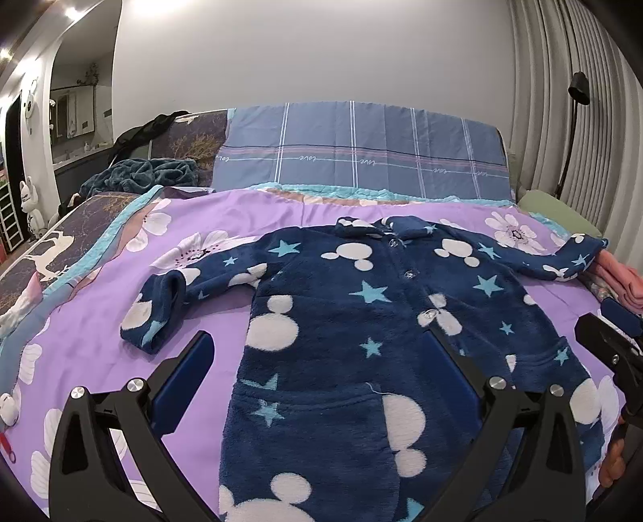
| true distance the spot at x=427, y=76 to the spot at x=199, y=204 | 133 cm. |
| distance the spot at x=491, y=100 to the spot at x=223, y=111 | 159 cm. |
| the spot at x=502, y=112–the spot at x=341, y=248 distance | 163 cm. |
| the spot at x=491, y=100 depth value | 102 cm. |
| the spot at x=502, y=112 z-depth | 105 cm. |
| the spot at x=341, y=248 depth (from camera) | 42 cm. |
